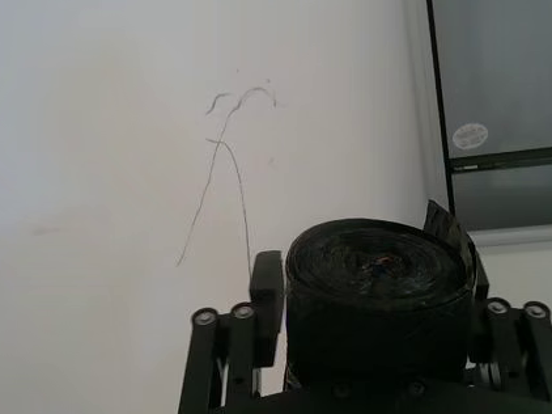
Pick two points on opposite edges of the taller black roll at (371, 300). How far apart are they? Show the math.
Real size ≈ 5.1 cm
Endpoints: (287, 303), (472, 298)
Size in the image = sqrt((472 - 287)^2 + (303 - 298)^2) = 185 px
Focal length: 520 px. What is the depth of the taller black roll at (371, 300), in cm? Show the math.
Depth = focal length * real size / size in the image = 520 * 5.1 / 185 = 14.3 cm
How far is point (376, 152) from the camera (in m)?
0.69
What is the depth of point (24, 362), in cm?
21.2
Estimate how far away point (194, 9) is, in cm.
31.3
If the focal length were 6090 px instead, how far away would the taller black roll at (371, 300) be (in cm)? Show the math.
Depth = focal length * real size / size in the image = 6090 * 5.1 / 185 = 167.9 cm
